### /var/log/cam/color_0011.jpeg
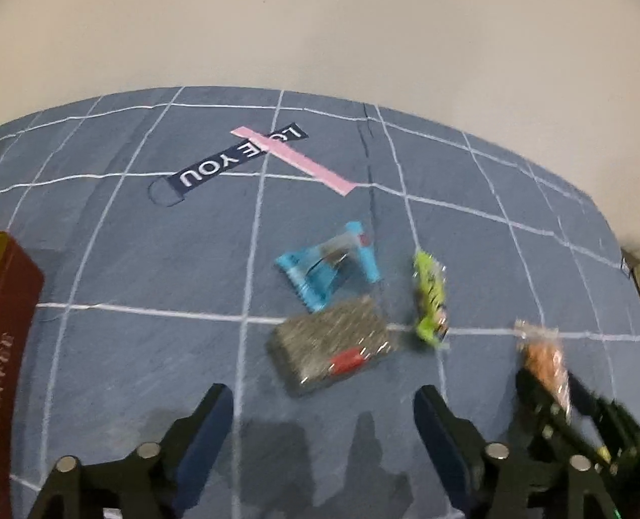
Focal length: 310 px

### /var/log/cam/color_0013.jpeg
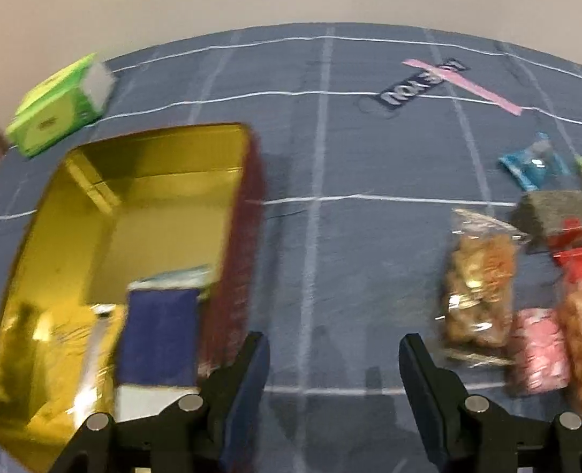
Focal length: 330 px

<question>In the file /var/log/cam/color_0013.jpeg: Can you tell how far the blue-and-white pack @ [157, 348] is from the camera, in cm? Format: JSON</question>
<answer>{"answer_cm": 16.7}</answer>
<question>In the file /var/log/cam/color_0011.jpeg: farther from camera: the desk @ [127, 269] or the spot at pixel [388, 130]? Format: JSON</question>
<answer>{"answer": "spot at pixel [388, 130]"}</answer>
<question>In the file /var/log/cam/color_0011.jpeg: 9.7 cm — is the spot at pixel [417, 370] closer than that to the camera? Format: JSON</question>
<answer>{"answer": false}</answer>
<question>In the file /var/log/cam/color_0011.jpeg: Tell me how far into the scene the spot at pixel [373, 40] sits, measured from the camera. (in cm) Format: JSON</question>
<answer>{"answer_cm": 29.0}</answer>
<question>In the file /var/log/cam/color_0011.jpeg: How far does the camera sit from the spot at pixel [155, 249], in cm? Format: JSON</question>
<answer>{"answer_cm": 19.0}</answer>
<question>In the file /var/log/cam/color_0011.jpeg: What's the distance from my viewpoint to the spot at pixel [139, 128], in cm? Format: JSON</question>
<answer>{"answer_cm": 26.3}</answer>
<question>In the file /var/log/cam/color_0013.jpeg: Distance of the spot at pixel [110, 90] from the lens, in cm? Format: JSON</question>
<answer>{"answer_cm": 35.8}</answer>
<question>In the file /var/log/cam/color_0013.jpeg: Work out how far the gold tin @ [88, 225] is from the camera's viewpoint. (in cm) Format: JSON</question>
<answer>{"answer_cm": 24.3}</answer>
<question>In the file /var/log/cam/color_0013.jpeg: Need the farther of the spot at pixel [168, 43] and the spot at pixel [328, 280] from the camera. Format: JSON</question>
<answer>{"answer": "spot at pixel [168, 43]"}</answer>
